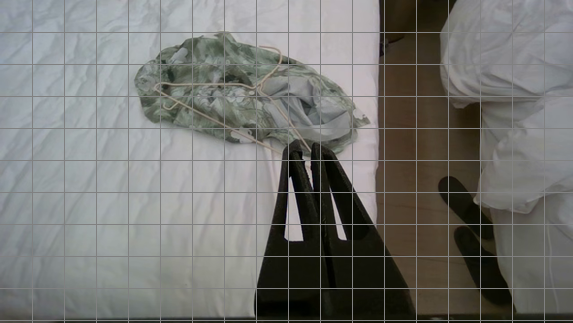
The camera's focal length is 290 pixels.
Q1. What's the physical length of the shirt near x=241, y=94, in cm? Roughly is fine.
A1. 53

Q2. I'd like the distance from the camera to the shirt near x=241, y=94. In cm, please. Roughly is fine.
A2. 62

